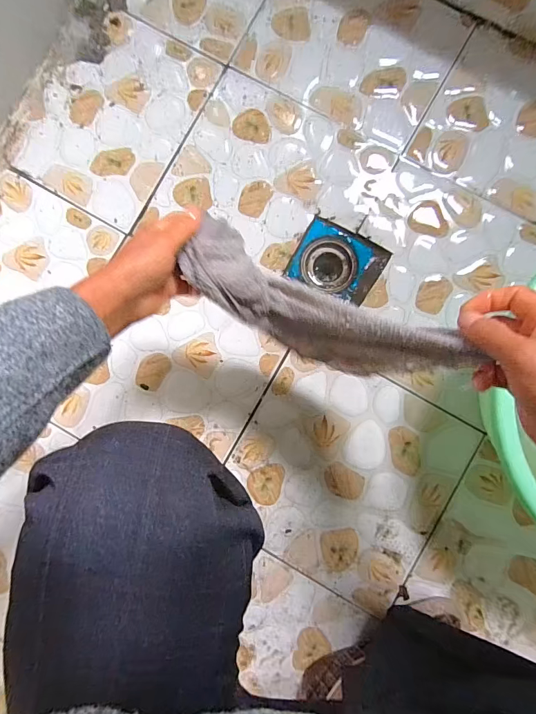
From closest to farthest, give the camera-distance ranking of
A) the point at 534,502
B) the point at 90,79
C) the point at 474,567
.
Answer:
the point at 534,502
the point at 474,567
the point at 90,79

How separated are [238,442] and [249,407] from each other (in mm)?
55

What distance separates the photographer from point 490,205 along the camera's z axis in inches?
22.89

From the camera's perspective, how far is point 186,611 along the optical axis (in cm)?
20.7

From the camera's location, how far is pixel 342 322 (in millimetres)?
347

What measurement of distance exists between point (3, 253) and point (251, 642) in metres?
0.68

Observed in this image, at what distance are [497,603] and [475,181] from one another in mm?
611

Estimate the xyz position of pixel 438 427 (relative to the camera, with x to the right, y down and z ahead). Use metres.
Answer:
(0.245, 0.101, 0.554)

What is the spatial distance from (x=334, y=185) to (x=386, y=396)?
1.082ft

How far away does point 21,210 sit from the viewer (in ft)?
1.96

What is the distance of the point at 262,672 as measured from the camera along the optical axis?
1.785 feet

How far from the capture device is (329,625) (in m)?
0.55

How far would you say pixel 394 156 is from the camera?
591 mm

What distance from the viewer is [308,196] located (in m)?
0.59

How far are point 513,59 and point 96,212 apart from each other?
679 mm

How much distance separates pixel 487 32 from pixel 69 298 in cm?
72.1

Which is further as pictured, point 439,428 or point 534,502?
point 439,428

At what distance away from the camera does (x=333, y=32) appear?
1.944 feet

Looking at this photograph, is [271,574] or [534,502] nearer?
[534,502]

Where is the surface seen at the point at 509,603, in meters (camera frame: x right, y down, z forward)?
(0.336, 0.343, 0.537)

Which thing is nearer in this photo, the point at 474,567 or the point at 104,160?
the point at 474,567

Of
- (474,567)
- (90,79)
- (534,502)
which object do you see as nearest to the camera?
(534,502)

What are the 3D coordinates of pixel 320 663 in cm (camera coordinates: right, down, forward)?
(7.2, 42.2, 53.1)
